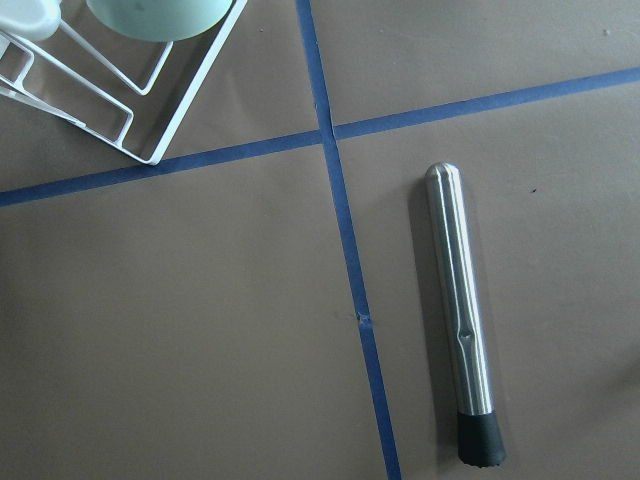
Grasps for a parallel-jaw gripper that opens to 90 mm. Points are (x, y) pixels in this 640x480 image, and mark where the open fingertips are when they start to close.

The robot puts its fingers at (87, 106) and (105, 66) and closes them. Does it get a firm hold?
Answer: Yes

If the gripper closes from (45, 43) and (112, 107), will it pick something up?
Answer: Yes

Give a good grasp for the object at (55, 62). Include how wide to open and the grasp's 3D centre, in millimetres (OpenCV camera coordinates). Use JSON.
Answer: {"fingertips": [[69, 94], [93, 64]], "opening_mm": 22, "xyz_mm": [-135, -93, 263]}

